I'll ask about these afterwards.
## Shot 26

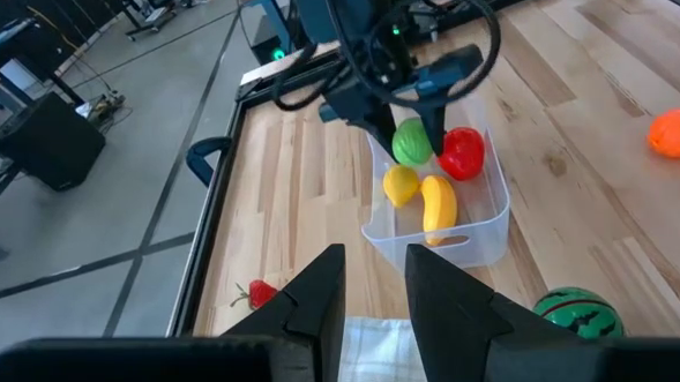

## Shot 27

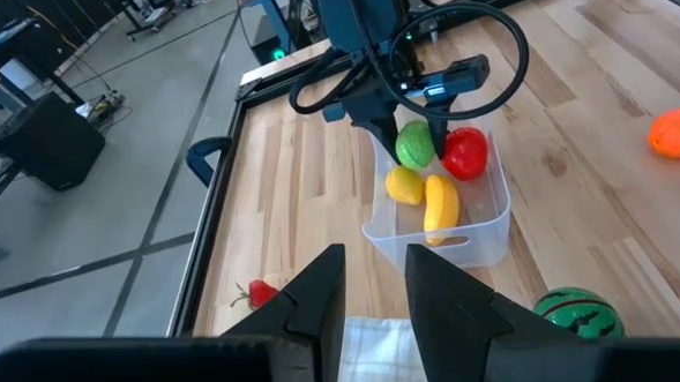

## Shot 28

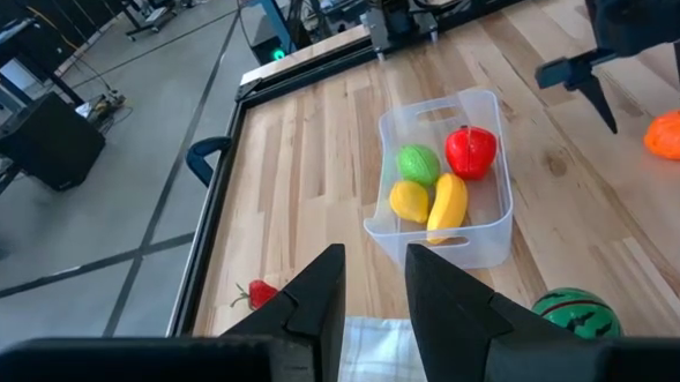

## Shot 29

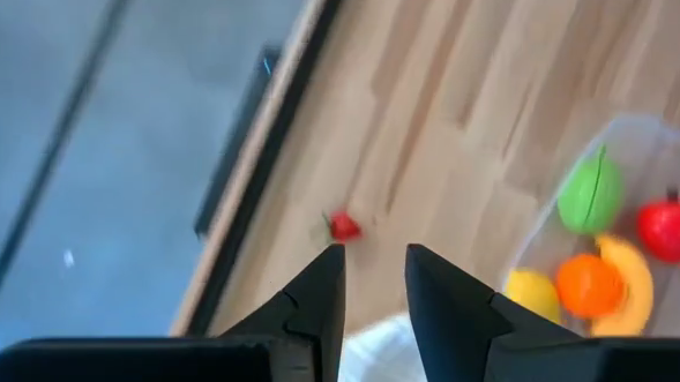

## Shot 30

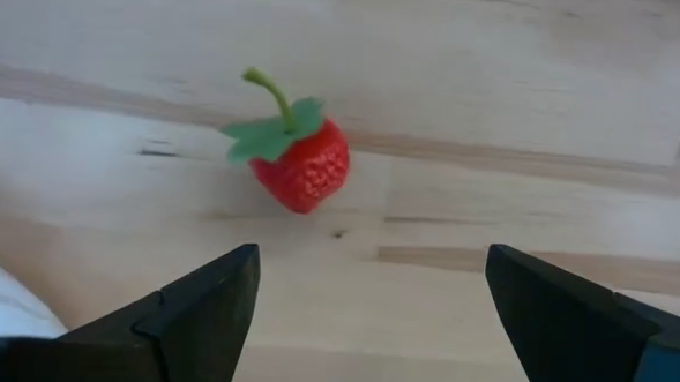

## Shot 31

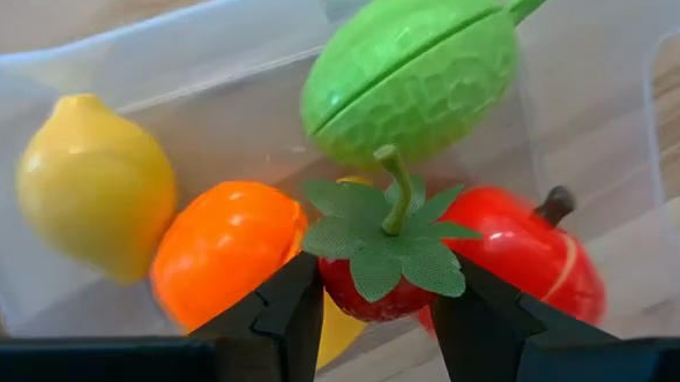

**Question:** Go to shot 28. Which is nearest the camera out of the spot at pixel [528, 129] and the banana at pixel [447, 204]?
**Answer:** banana at pixel [447, 204]

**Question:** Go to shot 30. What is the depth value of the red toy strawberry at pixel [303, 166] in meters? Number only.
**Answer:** 0.12

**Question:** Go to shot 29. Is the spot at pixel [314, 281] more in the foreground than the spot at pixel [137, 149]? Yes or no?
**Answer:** yes

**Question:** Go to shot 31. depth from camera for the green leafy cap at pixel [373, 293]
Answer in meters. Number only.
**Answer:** 0.08

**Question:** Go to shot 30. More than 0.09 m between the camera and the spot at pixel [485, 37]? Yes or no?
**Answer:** yes

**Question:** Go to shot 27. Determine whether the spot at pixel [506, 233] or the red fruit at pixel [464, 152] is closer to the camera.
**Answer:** spot at pixel [506, 233]

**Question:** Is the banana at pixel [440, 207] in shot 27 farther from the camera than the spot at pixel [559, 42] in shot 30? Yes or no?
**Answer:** yes

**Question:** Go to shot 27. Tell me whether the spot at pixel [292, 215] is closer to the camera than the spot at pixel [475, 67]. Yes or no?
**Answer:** no

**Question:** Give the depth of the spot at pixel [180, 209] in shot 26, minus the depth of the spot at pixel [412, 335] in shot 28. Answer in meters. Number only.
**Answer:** 2.10

